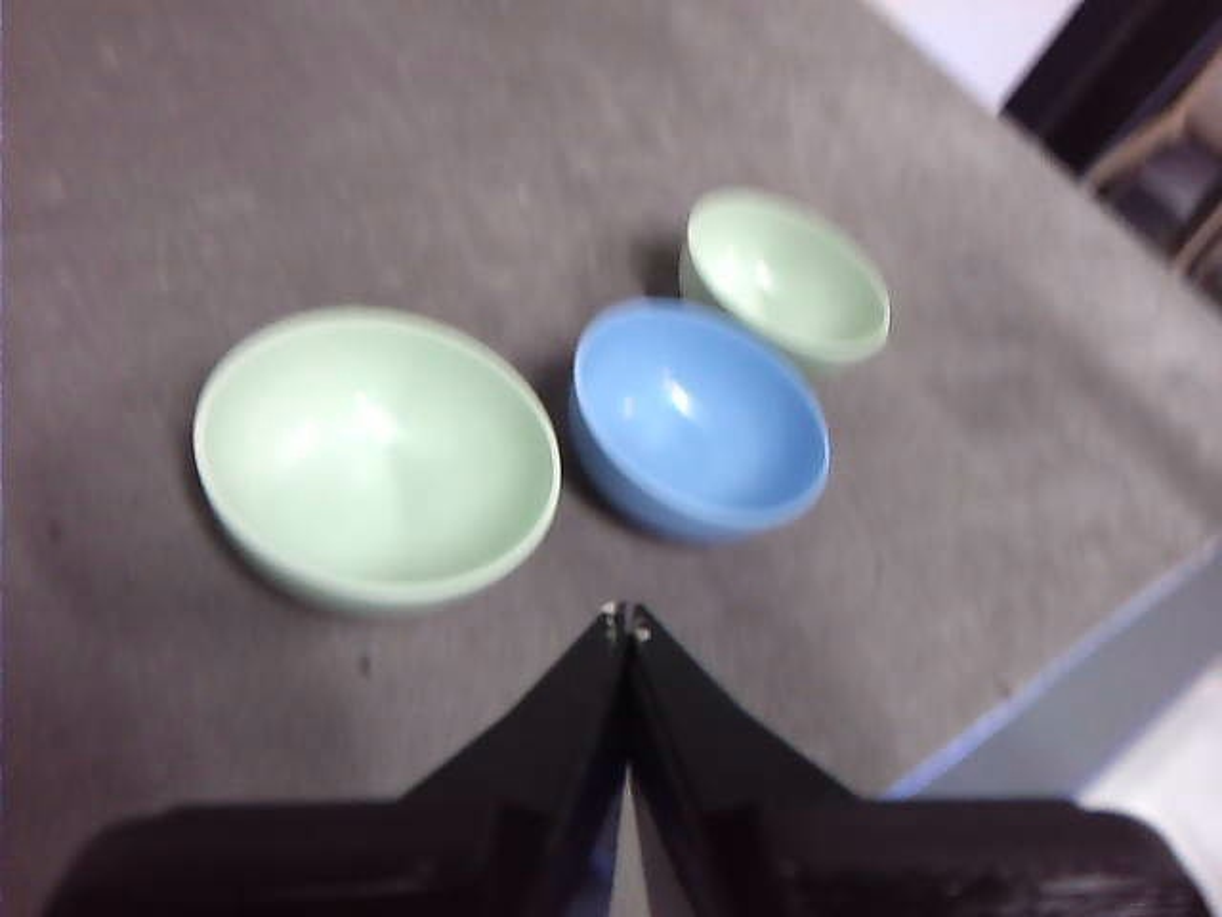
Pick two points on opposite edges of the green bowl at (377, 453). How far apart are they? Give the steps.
Actual size ~ 13.7 cm
Edge pixels: (195, 459), (560, 459)
Size in pixels = 560 - 195 = 365 px
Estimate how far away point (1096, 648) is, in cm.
50.9
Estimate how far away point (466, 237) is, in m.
0.509
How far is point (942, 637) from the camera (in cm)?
46.3
